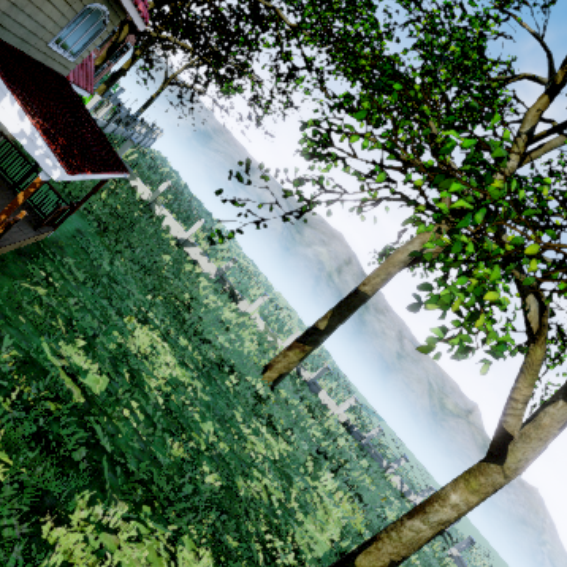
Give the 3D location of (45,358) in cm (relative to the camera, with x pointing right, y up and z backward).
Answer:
(-510, -162, -1019)

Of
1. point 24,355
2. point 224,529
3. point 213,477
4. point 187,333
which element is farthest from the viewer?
point 187,333

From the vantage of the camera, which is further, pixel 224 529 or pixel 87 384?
pixel 224 529

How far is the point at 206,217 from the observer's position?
179 feet

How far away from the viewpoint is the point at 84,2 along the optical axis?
11.5 metres

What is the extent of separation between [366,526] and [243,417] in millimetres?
8667

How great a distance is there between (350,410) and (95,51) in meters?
38.7

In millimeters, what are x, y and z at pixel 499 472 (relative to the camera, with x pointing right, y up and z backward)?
(4072, -3663, -10268)

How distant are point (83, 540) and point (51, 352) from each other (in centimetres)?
437

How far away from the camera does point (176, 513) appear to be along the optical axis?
10539 mm

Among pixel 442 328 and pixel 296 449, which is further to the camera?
pixel 296 449

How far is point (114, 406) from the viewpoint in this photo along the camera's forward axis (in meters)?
11.4

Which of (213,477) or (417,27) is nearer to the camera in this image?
(213,477)

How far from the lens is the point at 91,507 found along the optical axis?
26.6 feet

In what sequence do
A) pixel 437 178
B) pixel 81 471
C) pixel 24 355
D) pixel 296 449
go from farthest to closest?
1. pixel 296 449
2. pixel 24 355
3. pixel 81 471
4. pixel 437 178

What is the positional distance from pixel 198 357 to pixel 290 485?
18.9 ft

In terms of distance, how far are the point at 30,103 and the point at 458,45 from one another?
1574 centimetres

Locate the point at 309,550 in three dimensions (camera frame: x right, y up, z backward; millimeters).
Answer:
(723, -8202, -15519)

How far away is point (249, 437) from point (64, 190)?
1200 cm

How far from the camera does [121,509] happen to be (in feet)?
28.6

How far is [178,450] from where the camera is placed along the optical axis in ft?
41.4

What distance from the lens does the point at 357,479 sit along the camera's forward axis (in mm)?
27266

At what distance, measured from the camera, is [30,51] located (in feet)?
37.3
